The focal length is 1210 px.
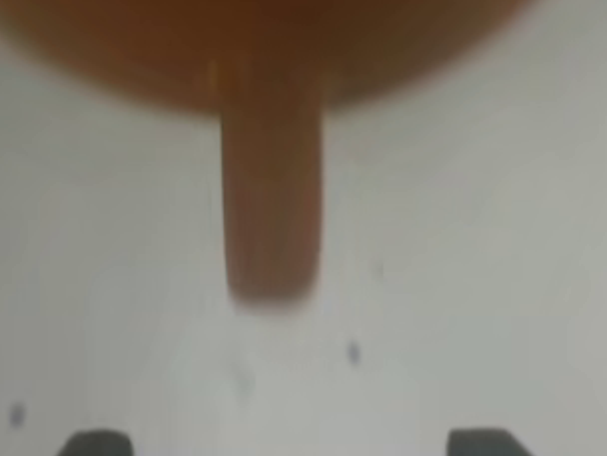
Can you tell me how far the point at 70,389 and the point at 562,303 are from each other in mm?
88

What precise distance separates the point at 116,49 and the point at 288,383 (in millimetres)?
67

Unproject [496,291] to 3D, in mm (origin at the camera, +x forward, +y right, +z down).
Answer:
(213, 33, 11)

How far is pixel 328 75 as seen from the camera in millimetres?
200

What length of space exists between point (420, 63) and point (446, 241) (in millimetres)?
31

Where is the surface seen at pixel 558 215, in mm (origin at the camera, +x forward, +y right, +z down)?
(208, 43, -2)

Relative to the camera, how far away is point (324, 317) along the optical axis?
21.4 cm

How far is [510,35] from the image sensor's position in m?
0.198

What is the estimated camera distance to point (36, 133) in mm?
201

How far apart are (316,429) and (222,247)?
0.126ft

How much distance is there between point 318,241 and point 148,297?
0.031 metres

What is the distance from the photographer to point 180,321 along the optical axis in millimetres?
214

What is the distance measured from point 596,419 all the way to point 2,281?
107 millimetres

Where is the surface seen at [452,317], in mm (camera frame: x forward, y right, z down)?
(215, 26, 15)

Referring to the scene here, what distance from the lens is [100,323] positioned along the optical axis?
0.213 metres

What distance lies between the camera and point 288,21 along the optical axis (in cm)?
19.6

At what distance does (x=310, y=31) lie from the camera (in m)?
0.197

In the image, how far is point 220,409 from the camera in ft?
0.722
